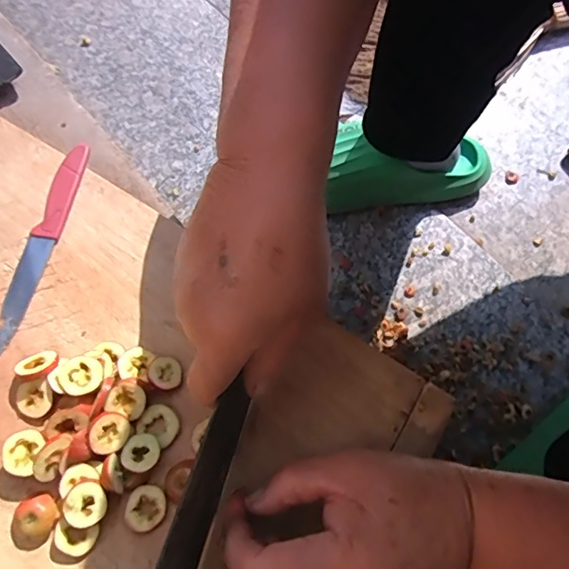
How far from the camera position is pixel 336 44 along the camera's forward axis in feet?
0.864

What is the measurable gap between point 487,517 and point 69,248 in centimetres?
31.3

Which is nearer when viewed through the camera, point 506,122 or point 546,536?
point 546,536

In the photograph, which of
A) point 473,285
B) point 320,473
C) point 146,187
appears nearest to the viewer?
point 320,473

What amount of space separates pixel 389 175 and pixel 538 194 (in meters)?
0.218

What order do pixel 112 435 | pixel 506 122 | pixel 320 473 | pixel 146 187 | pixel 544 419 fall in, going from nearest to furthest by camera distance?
1. pixel 320 473
2. pixel 112 435
3. pixel 146 187
4. pixel 544 419
5. pixel 506 122

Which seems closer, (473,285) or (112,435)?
(112,435)

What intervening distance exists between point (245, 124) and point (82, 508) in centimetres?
22.5

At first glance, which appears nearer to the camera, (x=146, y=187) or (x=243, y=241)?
(x=243, y=241)

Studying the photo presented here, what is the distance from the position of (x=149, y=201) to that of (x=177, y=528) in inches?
9.76

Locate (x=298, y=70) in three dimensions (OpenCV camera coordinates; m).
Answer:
(0.007, -0.106, 0.244)

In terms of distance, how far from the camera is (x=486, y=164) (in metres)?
0.634

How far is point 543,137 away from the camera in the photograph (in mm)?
696

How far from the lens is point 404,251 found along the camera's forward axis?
0.623m

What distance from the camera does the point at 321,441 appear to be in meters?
0.327

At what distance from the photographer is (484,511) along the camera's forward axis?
0.253m

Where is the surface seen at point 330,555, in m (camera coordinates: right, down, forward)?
(0.021, 0.122, 0.236)

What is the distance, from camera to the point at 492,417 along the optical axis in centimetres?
54.9

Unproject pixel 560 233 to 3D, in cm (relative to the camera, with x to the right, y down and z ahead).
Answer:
(35.5, -6.6, 64.7)

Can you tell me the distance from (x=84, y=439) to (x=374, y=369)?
18.4 centimetres

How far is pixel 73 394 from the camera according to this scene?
0.311 meters

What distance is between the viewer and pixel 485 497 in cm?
25.6

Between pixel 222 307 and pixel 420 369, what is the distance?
37.8cm
